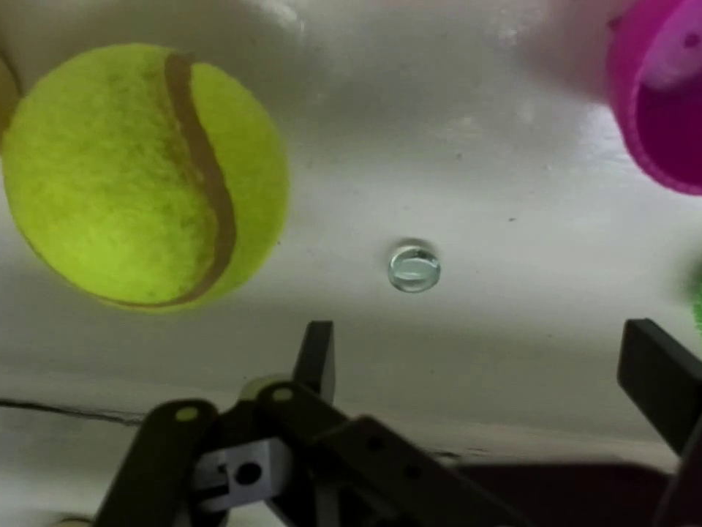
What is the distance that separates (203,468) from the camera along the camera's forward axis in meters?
0.101

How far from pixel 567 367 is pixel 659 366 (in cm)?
9.7

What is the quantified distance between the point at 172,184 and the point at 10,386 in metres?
0.187

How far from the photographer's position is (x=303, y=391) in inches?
4.61

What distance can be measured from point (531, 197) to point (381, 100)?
60 mm

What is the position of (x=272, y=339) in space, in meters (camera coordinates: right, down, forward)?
(-0.032, 0.031, 0.219)

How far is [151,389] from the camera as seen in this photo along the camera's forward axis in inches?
9.51

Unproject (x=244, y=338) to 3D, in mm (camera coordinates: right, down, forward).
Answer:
(-43, 30, 220)

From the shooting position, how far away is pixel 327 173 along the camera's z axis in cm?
17.1

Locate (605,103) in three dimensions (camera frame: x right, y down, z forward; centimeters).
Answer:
(7.5, -4.7, 15.4)

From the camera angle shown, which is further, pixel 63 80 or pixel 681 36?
pixel 681 36

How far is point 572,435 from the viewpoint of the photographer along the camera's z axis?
0.853ft

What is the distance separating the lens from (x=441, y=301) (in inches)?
8.04

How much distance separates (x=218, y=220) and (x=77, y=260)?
0.030 m

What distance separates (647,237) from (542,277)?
0.038 m

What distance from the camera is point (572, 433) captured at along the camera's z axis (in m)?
0.259

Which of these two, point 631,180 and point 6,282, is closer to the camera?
point 631,180

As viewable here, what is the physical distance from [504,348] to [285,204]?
0.126 m

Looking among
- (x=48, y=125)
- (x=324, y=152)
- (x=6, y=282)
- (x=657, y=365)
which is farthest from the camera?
(x=6, y=282)

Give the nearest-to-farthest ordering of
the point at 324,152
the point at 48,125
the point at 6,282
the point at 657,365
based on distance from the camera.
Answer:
1. the point at 48,125
2. the point at 657,365
3. the point at 324,152
4. the point at 6,282

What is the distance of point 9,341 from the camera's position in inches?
8.82

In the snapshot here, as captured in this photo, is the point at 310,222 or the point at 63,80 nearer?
the point at 63,80

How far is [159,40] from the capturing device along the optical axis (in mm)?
147
